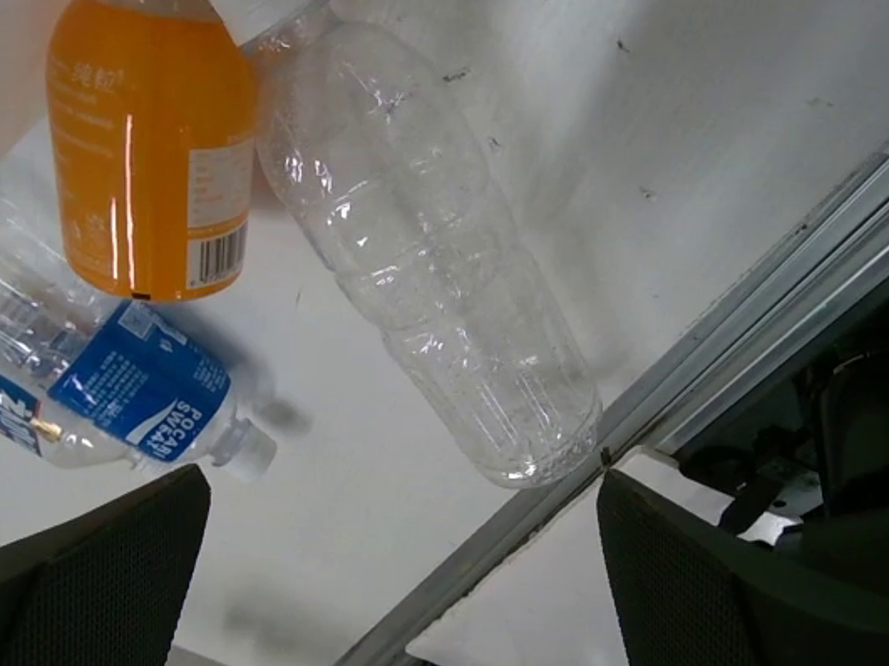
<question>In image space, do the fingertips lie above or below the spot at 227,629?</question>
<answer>The fingertips appear above the spot at 227,629 in the picture.</answer>
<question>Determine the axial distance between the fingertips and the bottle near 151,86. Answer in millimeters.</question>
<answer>Looks like 112 millimeters.</answer>
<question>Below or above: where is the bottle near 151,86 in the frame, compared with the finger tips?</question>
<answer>The bottle near 151,86 appears above the finger tips in the frame.</answer>
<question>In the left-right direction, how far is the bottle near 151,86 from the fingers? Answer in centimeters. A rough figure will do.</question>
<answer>It's 8 centimeters left.</answer>
